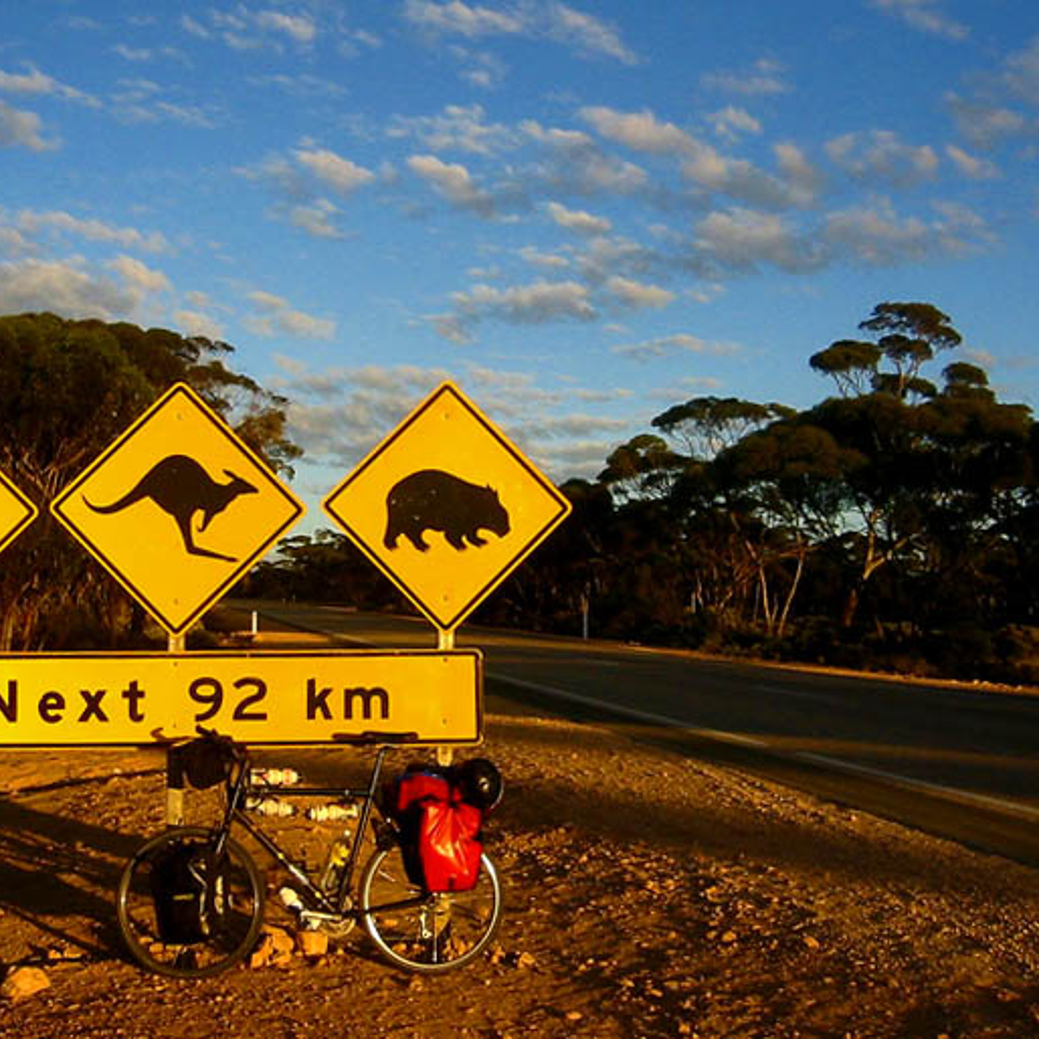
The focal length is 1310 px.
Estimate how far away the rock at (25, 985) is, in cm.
522.7
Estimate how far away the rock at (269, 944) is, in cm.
568.0
